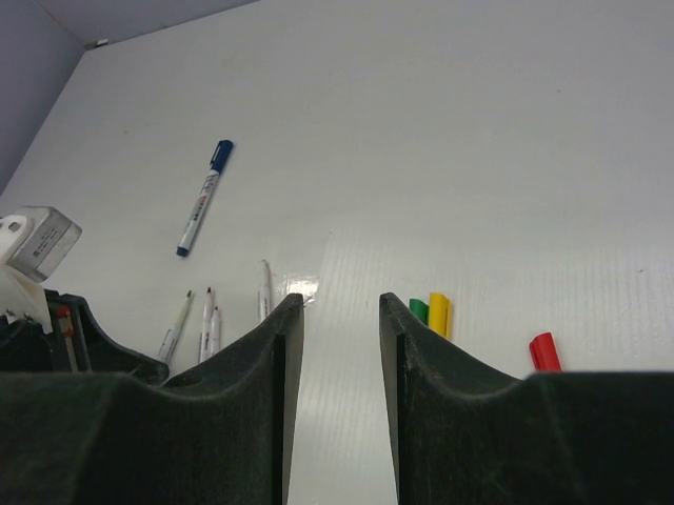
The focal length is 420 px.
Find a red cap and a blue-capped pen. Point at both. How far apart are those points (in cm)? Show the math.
Red cap: at (544, 350), depth ≈ 24.9 cm
Blue-capped pen: at (205, 192), depth ≈ 43.6 cm
Offset in the image plane ≈ 29.6 cm
Depth offset = 43.6 - 24.9 = 18.7 cm
Distance = √(offset in the image plane² + depth offset²) = √(29.6² + 18.7²) = 35.0 cm
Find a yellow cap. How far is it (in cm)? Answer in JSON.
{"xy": [439, 314], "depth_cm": 28.5}
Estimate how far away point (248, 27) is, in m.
0.56
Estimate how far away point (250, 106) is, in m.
0.48
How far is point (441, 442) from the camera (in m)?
0.06
